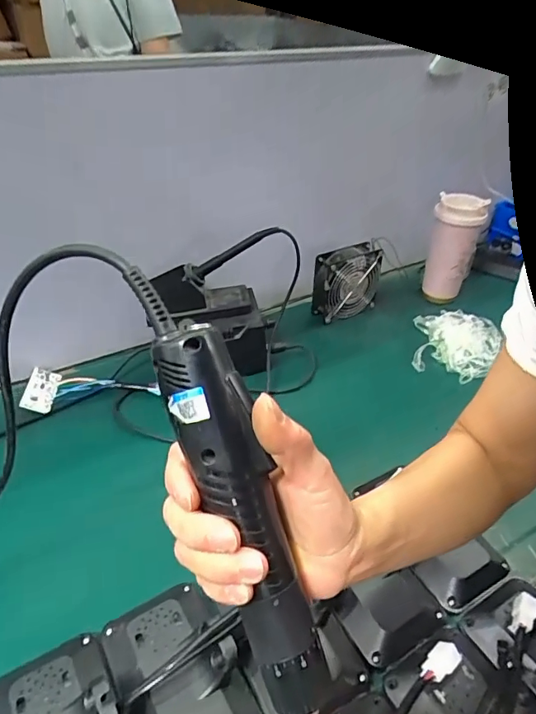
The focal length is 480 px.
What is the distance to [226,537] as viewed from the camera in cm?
22.3

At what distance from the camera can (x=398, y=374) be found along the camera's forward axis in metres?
0.758

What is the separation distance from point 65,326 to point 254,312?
0.281 m

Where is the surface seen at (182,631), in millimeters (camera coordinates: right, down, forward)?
(-74, 239, 418)

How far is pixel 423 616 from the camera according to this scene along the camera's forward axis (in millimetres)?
438

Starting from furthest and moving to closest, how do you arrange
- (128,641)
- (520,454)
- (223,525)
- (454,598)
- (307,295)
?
(307,295)
(454,598)
(128,641)
(520,454)
(223,525)

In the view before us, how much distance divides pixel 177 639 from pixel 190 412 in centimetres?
28.6

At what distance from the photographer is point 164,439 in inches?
24.49

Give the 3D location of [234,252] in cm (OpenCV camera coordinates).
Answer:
(-4.7, -14.8, 68.3)

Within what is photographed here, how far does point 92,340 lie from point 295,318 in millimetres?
349

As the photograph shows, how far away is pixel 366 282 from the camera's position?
0.846 metres

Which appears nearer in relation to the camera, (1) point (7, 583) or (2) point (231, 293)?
(1) point (7, 583)

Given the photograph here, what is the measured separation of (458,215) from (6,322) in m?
0.726

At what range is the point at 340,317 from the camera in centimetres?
85.4

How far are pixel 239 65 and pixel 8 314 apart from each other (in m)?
0.466

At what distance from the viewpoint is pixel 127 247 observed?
2.088 ft

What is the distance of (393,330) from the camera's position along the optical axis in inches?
33.34

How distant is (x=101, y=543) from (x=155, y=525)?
6.0cm

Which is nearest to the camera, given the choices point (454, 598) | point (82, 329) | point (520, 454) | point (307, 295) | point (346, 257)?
point (520, 454)

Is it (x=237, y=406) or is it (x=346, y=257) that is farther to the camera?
(x=346, y=257)

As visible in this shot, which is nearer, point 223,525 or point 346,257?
point 223,525

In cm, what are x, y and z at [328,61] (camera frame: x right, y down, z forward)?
(8.9, -43.2, 70.3)

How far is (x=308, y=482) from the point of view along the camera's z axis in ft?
0.796
